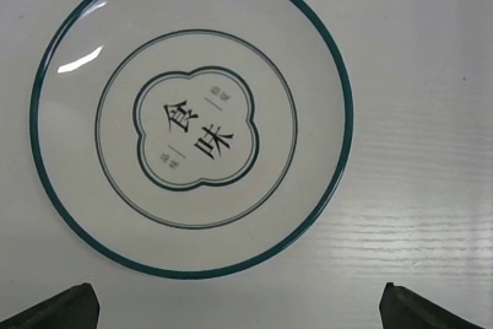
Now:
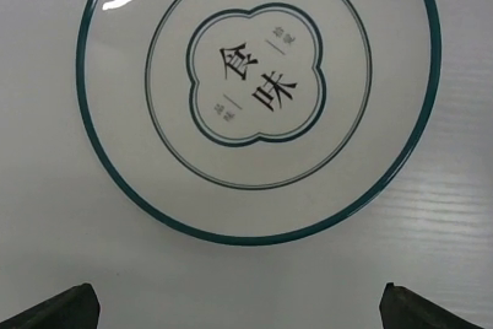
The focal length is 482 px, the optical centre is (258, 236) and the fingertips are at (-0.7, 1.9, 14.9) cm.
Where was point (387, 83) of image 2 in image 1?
[310, 133]
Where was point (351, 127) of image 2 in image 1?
[282, 171]
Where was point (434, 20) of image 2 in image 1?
[345, 81]
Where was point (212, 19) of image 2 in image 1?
[156, 79]
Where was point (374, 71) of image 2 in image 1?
[299, 123]
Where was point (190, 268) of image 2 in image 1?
[143, 303]
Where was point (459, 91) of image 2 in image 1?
[369, 139]
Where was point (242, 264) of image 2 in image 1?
[191, 297]
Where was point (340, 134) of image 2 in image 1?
[273, 177]
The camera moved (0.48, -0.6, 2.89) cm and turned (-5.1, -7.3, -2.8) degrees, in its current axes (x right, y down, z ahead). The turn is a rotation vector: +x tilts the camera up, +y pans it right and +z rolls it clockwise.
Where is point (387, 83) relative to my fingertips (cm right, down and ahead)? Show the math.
Match in image 1: (310, 133)
Lens distortion: small
With the camera's turn undone = (310, 133) rotated by (5.1, 7.3, 2.8) degrees = (382, 88)
Shift in x = 382 - 387 = -5 px, too small to triangulate
Depth: about 23.6 cm
Right of the camera = (x - centre x) * depth / focal length = (387 - 258) * 23.6 / 482 = 6.3 cm
Down from the camera = (y - centre y) * depth / focal length = (83 - 236) * 23.6 / 482 = -7.5 cm
From the fingertips = (right, down, depth) - fingertips = (6.3, -7.5, 23.6) - (-0.7, 1.9, 14.9) = (7.0, -9.4, 8.7) cm
Between the fingers? no
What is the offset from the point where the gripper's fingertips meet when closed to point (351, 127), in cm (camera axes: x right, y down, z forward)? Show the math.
Match in image 1: (282, 171)
Lens distortion: small
With the camera's turn undone = (282, 171) rotated by (5.1, 7.3, 2.8) degrees = (350, 128)
Shift in x = 350 - 351 = -1 px, too small to triangulate
Depth: about 24.0 cm
Right of the camera = (x - centre x) * depth / focal length = (351 - 258) * 24.0 / 482 = 4.6 cm
Down from the camera = (y - centre y) * depth / focal length = (127 - 236) * 24.0 / 482 = -5.4 cm
From the fingertips = (right, down, depth) - fingertips = (4.6, -5.4, 24.0) - (-0.7, 1.9, 14.9) = (5.3, -7.3, 9.1) cm
Between the fingers? no
